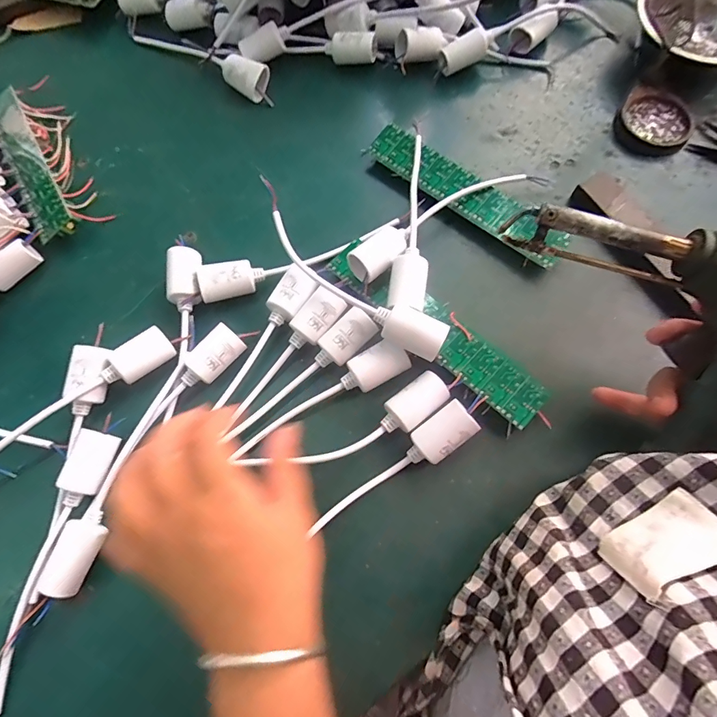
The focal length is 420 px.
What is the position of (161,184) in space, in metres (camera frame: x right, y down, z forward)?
(-0.197, -0.175, 0.416)

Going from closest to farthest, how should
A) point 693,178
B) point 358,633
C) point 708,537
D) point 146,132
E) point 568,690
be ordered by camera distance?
point 568,690
point 708,537
point 358,633
point 693,178
point 146,132

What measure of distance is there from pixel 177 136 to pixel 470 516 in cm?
45.6

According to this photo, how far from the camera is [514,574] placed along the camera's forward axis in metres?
0.24

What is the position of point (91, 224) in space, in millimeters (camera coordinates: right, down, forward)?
(-258, -130, 401)

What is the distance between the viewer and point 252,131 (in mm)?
430

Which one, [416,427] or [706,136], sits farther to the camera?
[706,136]

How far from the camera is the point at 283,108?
1.438ft

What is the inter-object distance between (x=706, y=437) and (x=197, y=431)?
316mm

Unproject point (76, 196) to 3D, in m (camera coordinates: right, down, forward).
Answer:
(-0.271, -0.156, 0.399)

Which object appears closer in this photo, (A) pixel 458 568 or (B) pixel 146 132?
(A) pixel 458 568

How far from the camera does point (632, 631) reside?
0.630 feet

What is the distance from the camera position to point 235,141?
0.42 m

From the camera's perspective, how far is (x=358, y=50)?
429 mm

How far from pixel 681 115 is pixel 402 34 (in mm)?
276

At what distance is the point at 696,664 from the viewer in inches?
6.40

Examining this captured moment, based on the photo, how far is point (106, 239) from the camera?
0.40m

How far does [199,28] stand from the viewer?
1.517ft

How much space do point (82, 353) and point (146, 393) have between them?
0.187ft

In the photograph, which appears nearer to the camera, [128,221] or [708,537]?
[708,537]

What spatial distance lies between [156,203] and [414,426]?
1.087ft

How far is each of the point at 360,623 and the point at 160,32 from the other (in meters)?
0.62

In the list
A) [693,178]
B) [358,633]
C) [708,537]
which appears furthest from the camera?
[693,178]
